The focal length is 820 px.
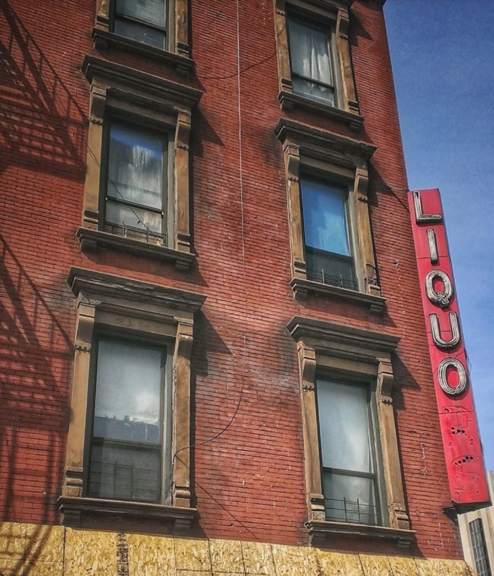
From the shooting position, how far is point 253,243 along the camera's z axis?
1391 cm

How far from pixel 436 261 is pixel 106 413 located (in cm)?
700

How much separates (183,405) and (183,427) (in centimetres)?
32

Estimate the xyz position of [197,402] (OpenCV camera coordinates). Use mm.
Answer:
(-721, 1676, 11992)

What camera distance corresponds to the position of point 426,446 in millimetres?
13477

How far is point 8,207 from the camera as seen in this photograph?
39.8 feet

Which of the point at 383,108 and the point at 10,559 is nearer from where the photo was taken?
the point at 10,559

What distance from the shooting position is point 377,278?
578 inches

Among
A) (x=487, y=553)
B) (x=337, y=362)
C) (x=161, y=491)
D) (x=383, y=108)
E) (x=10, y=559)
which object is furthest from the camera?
(x=487, y=553)

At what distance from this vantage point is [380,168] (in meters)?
16.2

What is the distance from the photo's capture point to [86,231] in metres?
12.3

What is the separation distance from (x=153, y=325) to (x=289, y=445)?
2722 mm

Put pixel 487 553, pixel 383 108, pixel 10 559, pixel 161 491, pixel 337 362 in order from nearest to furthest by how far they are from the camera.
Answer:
pixel 10 559 → pixel 161 491 → pixel 337 362 → pixel 383 108 → pixel 487 553

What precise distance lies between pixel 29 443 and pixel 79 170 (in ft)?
15.1

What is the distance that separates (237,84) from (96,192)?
4.16 metres

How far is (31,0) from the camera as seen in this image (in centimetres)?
1434

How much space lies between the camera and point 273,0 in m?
17.1

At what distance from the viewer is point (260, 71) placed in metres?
16.0

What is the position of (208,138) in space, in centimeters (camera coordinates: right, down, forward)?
(-69, -266, 1454)

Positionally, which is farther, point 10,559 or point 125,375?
point 125,375

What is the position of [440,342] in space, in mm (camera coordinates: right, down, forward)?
(3402, 953, 14352)

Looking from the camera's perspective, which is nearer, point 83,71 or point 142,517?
point 142,517

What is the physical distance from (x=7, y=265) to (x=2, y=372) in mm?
1678
